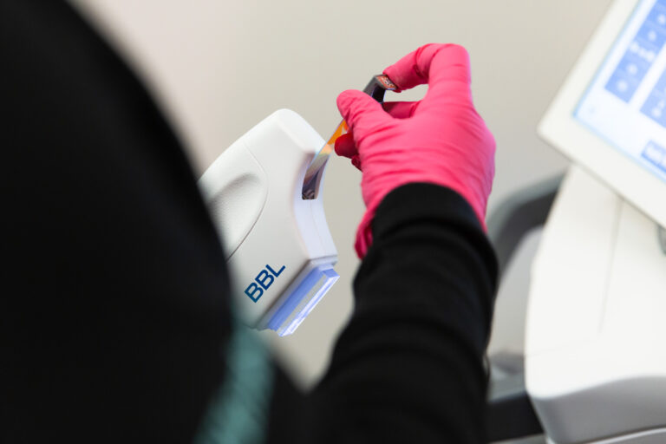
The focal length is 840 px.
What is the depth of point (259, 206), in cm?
54.2
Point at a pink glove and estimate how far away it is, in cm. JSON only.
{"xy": [419, 134], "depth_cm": 51.6}
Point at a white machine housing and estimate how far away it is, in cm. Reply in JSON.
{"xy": [271, 222], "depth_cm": 53.8}
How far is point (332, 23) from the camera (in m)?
0.677
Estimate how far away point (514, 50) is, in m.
0.692
